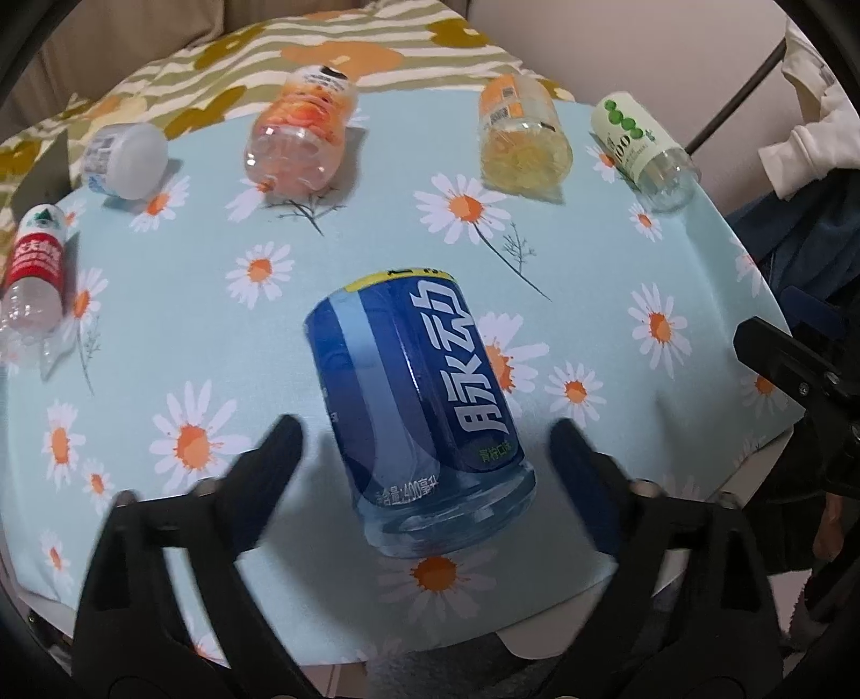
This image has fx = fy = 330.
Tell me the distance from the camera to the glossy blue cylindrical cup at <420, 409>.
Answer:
9 cm
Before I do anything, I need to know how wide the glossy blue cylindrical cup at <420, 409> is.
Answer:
5 cm
